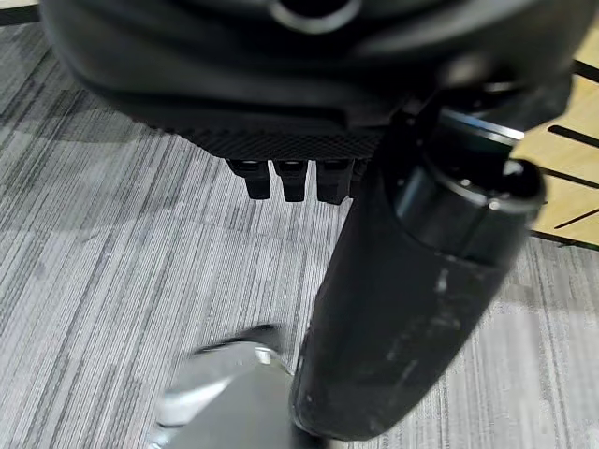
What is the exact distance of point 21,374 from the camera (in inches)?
19.08

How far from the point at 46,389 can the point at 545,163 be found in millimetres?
995

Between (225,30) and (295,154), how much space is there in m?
0.042

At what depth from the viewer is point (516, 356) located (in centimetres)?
68.3

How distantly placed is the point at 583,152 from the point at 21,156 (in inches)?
44.87

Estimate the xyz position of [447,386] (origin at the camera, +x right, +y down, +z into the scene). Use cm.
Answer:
(29.0, 32.9, 61.9)

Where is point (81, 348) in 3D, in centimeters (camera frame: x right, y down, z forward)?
(-42.7, 20.7, 51.9)

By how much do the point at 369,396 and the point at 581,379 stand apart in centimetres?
96.0

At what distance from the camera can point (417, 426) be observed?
0.574 metres

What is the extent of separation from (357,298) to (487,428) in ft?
2.501

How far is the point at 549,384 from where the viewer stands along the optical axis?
67.5 cm

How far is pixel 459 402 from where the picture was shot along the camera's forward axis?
2.004 ft

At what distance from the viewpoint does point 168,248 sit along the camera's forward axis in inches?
24.24

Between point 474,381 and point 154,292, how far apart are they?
71.8cm

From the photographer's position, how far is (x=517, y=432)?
614mm

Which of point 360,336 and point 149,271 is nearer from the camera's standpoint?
point 360,336

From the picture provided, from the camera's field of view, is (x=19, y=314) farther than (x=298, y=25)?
Yes

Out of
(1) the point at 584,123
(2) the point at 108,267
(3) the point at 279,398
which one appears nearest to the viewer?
(3) the point at 279,398

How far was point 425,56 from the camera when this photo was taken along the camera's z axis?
4.3 centimetres

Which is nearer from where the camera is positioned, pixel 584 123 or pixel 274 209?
pixel 584 123

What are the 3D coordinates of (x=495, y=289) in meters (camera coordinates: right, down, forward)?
(0.032, 0.009, 0.050)

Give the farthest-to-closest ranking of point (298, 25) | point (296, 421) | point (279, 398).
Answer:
point (279, 398), point (296, 421), point (298, 25)

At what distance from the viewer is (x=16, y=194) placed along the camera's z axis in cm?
59.1
